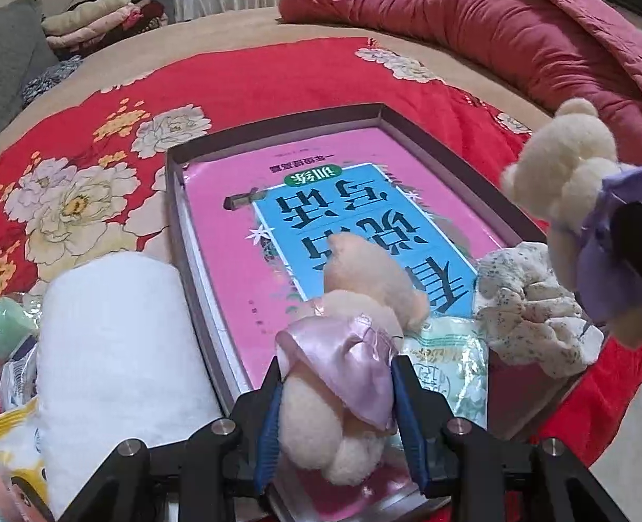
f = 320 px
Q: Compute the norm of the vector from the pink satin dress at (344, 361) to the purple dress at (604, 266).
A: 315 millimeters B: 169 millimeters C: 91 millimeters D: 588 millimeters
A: C
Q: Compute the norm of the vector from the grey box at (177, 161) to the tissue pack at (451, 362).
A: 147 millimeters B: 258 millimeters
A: B
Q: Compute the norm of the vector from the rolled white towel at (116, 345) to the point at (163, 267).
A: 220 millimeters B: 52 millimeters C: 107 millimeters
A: B
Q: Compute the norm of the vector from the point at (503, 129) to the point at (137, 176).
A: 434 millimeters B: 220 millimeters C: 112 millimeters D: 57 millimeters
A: A
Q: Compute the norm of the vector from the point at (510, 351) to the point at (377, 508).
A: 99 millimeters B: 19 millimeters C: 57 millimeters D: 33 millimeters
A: A
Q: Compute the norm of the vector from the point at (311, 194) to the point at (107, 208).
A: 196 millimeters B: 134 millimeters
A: A
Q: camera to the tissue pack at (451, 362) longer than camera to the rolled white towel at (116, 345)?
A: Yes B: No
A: A
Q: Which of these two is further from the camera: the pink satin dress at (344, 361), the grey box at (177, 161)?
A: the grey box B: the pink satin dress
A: A
